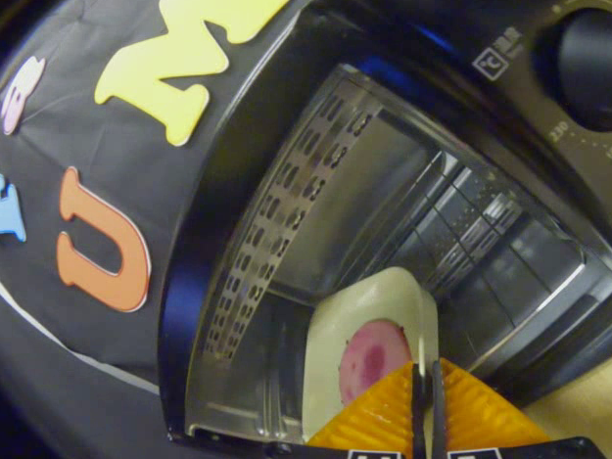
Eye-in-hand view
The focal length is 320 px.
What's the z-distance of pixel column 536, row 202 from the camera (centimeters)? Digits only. 7.0
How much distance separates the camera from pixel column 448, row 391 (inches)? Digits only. 3.8
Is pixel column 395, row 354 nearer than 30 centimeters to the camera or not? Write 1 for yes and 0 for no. 1
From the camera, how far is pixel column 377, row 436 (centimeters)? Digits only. 7.7
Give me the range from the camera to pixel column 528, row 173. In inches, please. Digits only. 2.4
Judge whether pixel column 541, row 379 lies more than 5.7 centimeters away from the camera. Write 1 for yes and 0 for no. 1
